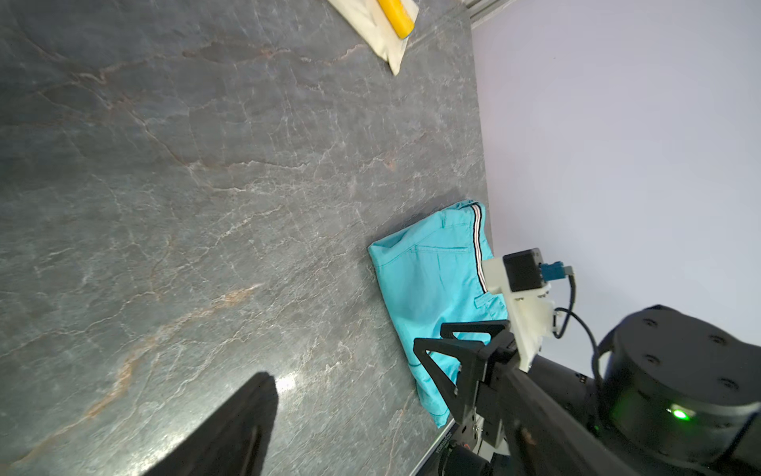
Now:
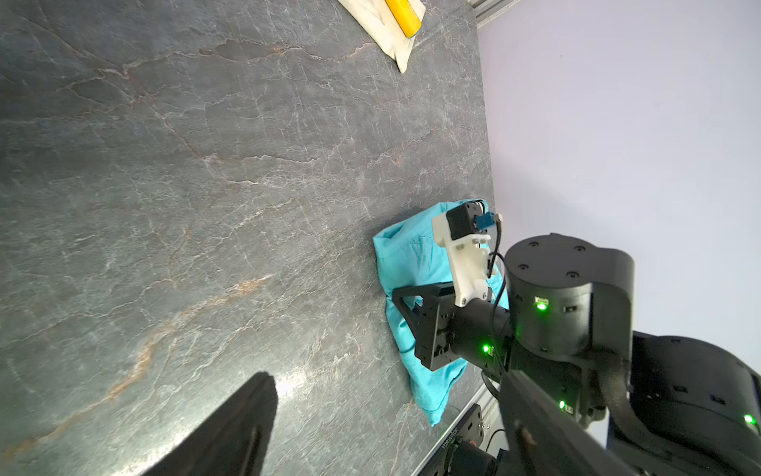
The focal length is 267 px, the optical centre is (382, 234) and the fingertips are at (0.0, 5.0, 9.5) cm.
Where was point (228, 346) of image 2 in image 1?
[215, 359]
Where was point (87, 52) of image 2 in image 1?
[61, 56]
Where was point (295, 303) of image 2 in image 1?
[285, 312]
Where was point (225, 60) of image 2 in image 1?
[210, 62]
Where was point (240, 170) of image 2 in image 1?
[227, 177]
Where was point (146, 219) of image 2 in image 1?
[125, 230]
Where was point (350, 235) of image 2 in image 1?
[342, 241]
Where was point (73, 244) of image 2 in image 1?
[47, 258]
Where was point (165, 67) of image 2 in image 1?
[146, 71]
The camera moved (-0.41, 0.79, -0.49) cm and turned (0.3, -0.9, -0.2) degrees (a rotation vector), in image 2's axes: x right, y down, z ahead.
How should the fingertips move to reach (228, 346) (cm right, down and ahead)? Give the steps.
Match in image 1: (215, 359)
Lens distortion: small
Corrected for the turn = (215, 359) rotated by (-0.3, 0.9, 0.2) degrees = (220, 359)
Parallax in y = 359 - 346 = 13 px
Pixels from centre = 359 - 234 = 125 px
Depth = (focal length * move down - pixels from centre * move ahead) / parallax = (267 * 0.79 - 125 * (-0.49)) / 13 = (210.93 - (-61.25)) / 13 = 272.18 / 13 = 20.9 cm
Right of the camera ≈ -12.1 cm
Down from the camera ≈ 8.2 cm
From the fingertips = (right, down, depth) - fingertips = (-12.1, 8.2, 20.9) - (0.0, 5.0, 9.5) = (-12.1, 3.2, 11.4) cm
Between the fingers? no
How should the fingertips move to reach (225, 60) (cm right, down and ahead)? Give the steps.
Match in image 1: (210, 62)
Lens distortion: small
Corrected for the turn = (210, 62) rotated by (-0.3, 0.9, 0.2) degrees = (217, 65)
Parallax in x = 217 - 225 = -8 px, too small to triangulate
Estimated depth ≈ 22.7 cm
Right of the camera ≈ -13.4 cm
Down from the camera ≈ -14.0 cm
From the fingertips = (right, down, depth) - fingertips = (-13.4, -14.0, 22.7) - (0.0, 5.0, 9.5) = (-13.4, -19.0, 13.2) cm
Between the fingers? no
